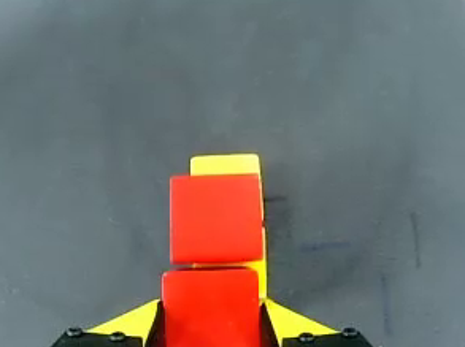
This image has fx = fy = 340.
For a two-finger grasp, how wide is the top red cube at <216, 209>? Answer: 3.0 cm.
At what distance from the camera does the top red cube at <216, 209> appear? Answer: 11.2 cm.
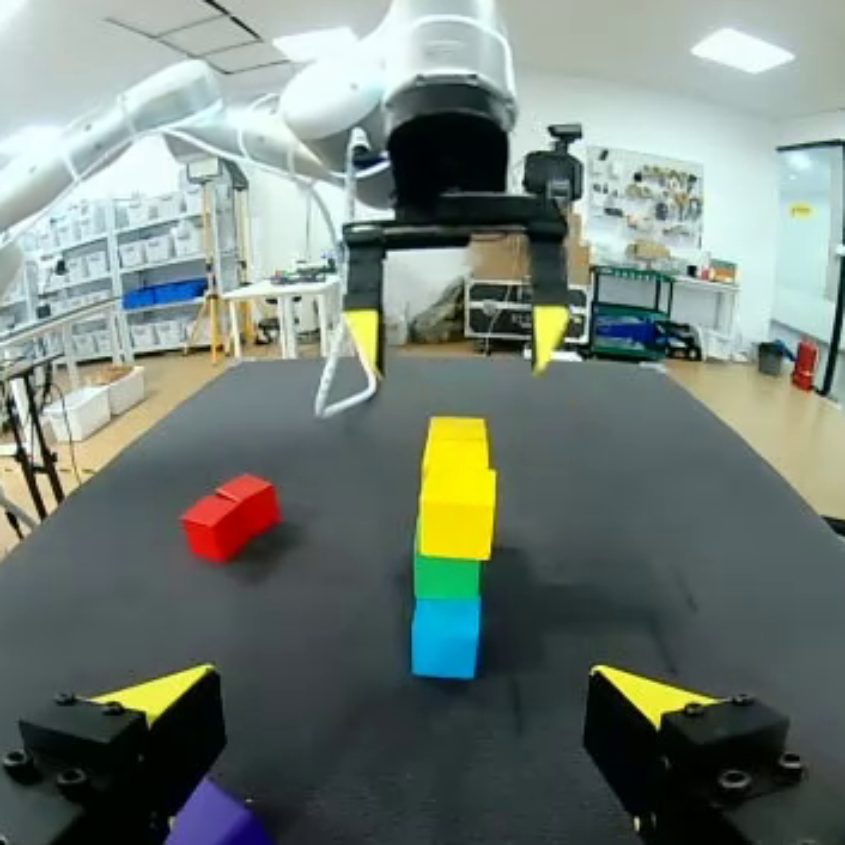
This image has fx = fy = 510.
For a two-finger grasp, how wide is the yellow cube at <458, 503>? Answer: 3.0 cm.
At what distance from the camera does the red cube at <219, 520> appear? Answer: 30.4 cm.
